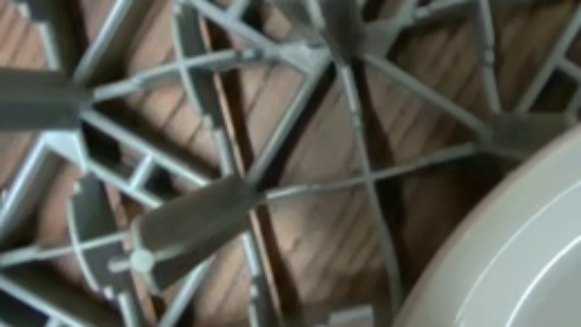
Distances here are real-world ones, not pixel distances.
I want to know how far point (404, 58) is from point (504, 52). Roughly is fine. Around 3 centimetres, point to point.
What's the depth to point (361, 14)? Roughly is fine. Estimated at 20 centimetres.
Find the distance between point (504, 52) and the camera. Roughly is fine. It's about 20 centimetres away.
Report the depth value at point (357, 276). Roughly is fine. 21 centimetres, roughly.
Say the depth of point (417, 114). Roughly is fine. That's 20 centimetres.
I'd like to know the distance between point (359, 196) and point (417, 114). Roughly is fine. The distance is about 3 centimetres.
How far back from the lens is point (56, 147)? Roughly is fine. The depth is 21 centimetres.
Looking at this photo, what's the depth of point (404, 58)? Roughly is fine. The depth is 20 centimetres.
